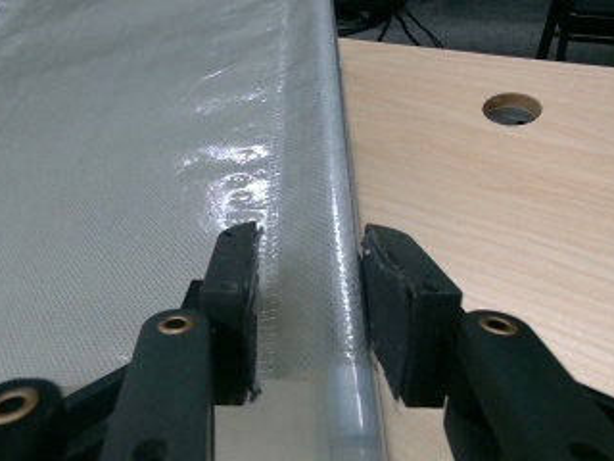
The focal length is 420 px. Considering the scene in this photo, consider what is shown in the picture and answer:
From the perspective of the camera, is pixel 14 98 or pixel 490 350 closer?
pixel 490 350

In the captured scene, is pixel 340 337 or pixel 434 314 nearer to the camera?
pixel 434 314

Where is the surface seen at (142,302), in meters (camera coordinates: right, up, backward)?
(-0.061, -0.027, -0.149)

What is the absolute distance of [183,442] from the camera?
45 mm

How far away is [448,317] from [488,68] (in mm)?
454

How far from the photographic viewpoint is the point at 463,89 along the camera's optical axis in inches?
17.27

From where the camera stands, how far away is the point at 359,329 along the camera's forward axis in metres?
0.10

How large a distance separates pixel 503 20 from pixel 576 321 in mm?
1686

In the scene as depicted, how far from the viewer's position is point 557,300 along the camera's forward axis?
28.7 centimetres

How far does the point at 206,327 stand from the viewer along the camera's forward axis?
2.64 inches

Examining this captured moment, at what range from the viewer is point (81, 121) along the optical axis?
0.752 feet

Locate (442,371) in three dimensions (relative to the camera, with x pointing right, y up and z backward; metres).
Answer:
(0.024, -0.026, -0.077)

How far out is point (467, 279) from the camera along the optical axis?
1.006ft

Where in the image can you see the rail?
(338, 289)

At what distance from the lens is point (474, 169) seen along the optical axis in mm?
369

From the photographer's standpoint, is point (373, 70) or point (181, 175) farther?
point (373, 70)

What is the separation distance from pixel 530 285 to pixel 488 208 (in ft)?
0.23

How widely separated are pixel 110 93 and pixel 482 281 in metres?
0.28
